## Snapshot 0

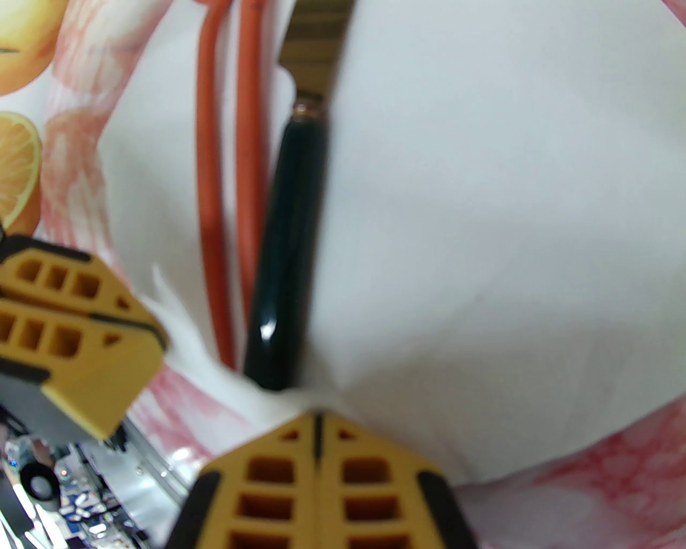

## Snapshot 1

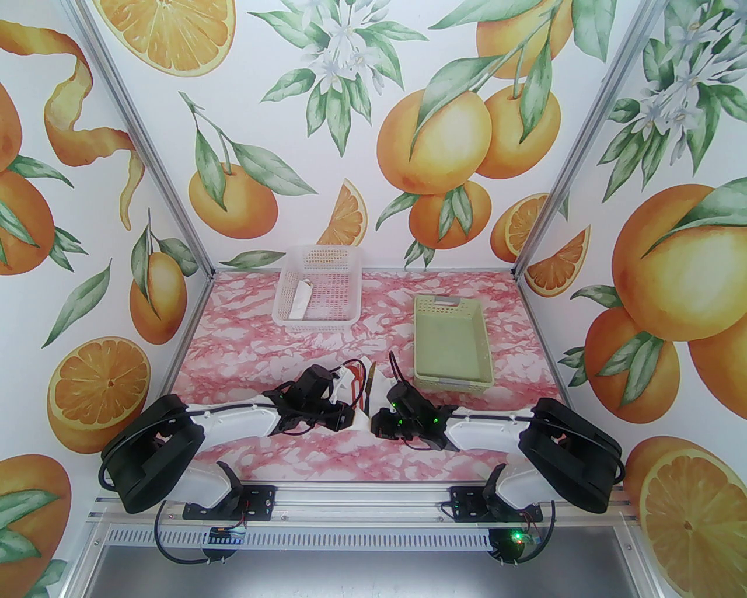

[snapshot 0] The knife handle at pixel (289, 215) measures 12 millimeters across.
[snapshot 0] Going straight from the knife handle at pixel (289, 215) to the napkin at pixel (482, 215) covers 42 millimeters.
